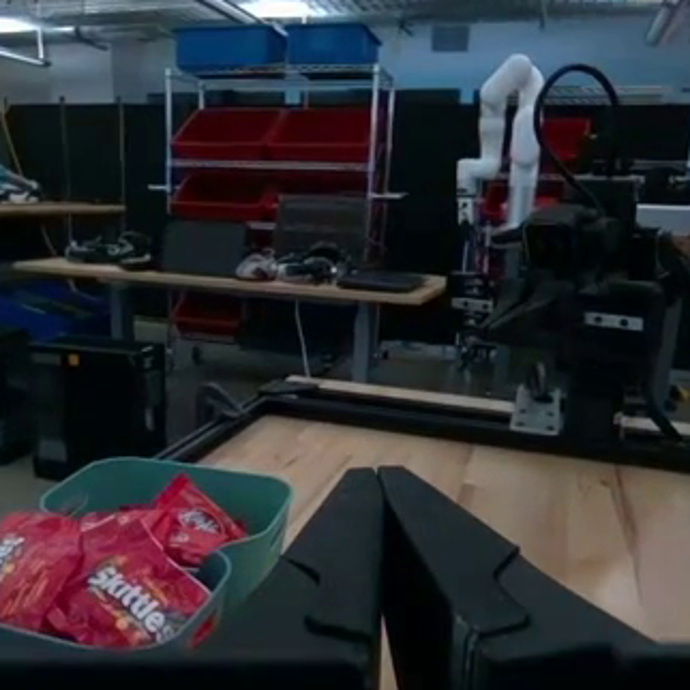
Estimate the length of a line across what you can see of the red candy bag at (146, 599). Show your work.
Physical size ≈ 6.4 cm
Edges: (79, 570), (189, 617)
Size in pixels = √((189 − 79)² + (617 − 570)²) = 120 px
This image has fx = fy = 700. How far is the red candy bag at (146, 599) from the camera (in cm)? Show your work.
Distance from the camera = focal length × physical size ÷ size in pixels = 700 × 6.4 ÷ 120 = 37.3 cm
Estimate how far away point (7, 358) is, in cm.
275.1
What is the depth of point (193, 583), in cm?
36.8
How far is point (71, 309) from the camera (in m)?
3.431
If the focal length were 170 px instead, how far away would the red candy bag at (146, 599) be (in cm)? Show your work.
Distance from the camera = focal length × physical size ÷ size in pixels = 170 × 6.4 ÷ 120 = 9.1 cm
